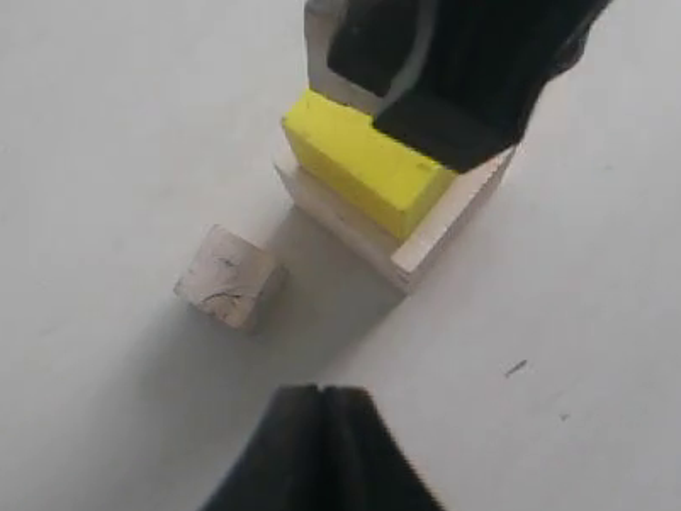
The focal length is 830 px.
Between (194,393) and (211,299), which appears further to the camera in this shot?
(194,393)

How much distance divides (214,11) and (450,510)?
297 mm

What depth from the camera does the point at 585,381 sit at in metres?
0.425

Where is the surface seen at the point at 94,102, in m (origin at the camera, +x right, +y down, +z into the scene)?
(-0.139, -0.086, 0.467)

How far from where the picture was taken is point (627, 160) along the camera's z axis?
442mm

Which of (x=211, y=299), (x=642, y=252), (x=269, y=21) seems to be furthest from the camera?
(x=269, y=21)

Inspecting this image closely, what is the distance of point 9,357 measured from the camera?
44.6cm

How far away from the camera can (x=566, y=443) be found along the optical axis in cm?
42.0

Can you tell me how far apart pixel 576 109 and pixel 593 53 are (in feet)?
0.108

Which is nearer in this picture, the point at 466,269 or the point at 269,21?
the point at 466,269

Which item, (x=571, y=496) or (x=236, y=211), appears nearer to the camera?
(x=571, y=496)

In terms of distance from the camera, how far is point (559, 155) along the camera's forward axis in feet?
1.459

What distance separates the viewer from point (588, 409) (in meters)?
0.423

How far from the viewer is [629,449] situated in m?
0.418

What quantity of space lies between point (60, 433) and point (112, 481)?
0.123ft

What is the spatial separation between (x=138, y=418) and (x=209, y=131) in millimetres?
158

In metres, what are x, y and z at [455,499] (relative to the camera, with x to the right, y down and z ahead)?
(0.057, 0.120, 0.419)

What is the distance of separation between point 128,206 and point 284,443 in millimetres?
378

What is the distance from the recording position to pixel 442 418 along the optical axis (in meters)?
0.426

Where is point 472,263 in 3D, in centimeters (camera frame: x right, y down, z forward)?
(6.9, 0.4, 43.8)

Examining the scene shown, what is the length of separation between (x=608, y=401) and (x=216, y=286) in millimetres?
202

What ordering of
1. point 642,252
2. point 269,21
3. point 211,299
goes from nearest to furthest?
1. point 211,299
2. point 642,252
3. point 269,21

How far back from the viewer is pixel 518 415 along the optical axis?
424 mm
